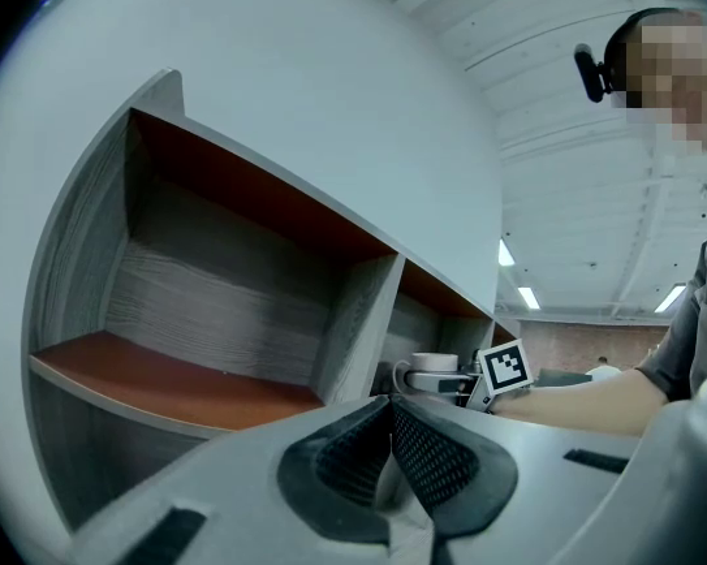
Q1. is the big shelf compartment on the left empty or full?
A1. the big compartment on the left is empty.

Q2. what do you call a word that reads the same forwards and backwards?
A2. a word that reads the same both ways is called a palindrome.

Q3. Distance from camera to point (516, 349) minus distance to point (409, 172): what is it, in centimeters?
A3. approx. -23.2 cm

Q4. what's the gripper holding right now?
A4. nothing

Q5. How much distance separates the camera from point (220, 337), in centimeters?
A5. approx. 23.4 cm

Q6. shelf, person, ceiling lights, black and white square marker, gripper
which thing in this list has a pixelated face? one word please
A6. person

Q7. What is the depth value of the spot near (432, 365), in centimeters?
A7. approx. 27.7 cm

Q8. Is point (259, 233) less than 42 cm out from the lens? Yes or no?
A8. yes

